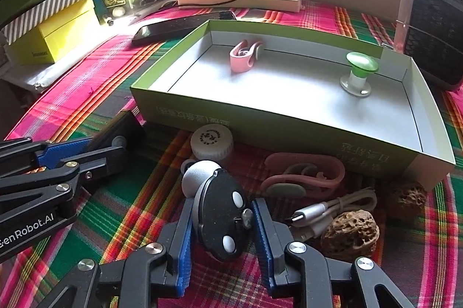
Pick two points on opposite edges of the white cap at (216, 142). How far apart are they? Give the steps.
Actual size ≈ 2.7 cm
Edge pixels: (190, 139), (233, 145)
Apparent size = √((233 − 190)² + (145 − 139)²) = 43 px
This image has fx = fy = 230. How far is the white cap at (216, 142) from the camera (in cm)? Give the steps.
Distance = focal length × actual size ÷ apparent size = 230 × 2.7 ÷ 43 = 14.4 cm
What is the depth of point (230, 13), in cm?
31.8
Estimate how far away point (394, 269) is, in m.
0.09
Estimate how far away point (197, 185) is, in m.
0.12
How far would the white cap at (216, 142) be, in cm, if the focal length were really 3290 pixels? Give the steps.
Distance = focal length × actual size ÷ apparent size = 3290 × 2.7 ÷ 43 = 206.6 cm
